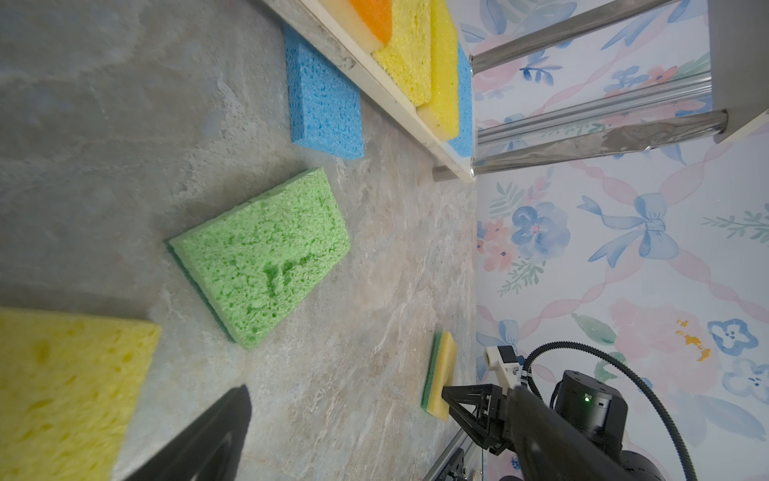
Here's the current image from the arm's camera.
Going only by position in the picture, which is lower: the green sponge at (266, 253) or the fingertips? The fingertips are lower in the picture.
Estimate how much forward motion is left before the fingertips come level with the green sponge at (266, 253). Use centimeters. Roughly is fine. Around 9cm to go.
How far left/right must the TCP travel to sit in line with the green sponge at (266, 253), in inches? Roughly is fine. Just about 3in left.
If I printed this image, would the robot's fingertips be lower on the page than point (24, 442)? No.
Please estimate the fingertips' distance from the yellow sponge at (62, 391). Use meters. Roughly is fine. Something like 0.12m.
